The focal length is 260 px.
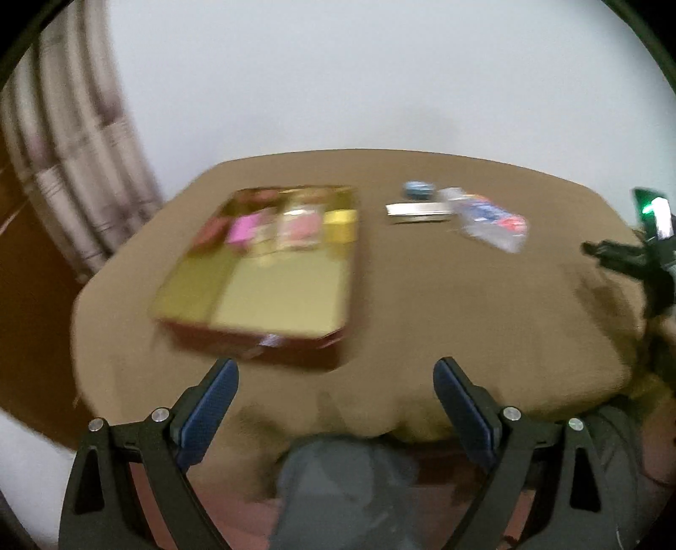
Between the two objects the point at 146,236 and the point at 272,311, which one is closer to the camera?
the point at 272,311

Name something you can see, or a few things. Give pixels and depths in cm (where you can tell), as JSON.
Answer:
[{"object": "flat pale box", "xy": [416, 212], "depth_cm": 37.2}, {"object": "yellow block", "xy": [340, 224]}, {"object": "curtain", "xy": [63, 169]}]

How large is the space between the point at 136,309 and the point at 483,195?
26.07 inches

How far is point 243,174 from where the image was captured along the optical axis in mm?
584

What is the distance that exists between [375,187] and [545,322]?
383 millimetres

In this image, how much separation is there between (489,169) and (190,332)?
71.0 cm

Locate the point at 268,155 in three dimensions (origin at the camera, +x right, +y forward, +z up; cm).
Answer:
(-19.3, 66.3, 38.0)

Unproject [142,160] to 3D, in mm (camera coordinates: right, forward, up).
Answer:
(-684, 649, 446)

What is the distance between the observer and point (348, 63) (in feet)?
1.459

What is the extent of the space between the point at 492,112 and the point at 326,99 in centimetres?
42.4

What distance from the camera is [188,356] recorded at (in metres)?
0.267

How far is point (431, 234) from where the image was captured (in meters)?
0.377

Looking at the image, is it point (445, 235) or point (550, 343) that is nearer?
point (550, 343)

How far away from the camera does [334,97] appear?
0.521m

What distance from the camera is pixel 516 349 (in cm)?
24.1

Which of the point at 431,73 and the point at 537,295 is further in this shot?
the point at 431,73

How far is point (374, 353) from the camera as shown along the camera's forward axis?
0.859 ft

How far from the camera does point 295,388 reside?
0.242 m
